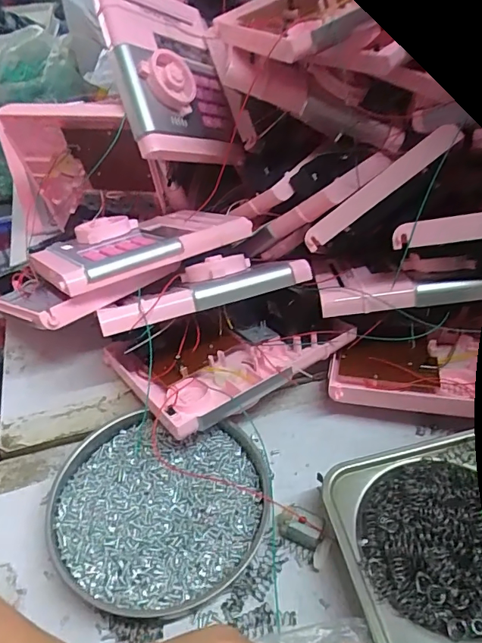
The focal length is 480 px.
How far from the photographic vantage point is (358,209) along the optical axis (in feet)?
1.182

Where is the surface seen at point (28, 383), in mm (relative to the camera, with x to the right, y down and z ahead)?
(-174, 51, 396)

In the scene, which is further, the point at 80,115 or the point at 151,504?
the point at 80,115

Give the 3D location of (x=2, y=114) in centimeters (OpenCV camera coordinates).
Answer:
(-21.5, -18.6, 43.6)

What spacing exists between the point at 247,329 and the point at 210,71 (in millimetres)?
278

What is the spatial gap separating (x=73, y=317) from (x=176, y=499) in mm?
151

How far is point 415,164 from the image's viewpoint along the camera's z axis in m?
0.340

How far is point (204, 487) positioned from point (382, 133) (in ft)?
1.056

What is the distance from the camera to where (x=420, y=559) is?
0.873ft

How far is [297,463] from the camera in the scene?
1.141 feet

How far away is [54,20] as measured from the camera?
2294 mm

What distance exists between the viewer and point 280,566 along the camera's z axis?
0.297m

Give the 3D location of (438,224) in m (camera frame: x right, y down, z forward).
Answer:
(0.131, -0.065, 0.323)

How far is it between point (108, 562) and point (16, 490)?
0.094 metres

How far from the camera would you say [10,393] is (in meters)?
0.388

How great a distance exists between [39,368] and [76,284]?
0.340 feet

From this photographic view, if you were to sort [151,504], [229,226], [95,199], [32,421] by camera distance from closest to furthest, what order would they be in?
[151,504] < [32,421] < [229,226] < [95,199]

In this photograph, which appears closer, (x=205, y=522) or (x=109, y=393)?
(x=205, y=522)

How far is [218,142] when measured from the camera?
1.523 feet

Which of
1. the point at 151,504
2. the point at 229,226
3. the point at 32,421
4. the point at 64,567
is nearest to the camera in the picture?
the point at 64,567

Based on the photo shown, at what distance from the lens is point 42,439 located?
1.171 feet

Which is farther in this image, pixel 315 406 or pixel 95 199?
pixel 95 199

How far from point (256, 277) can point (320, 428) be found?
12.4cm
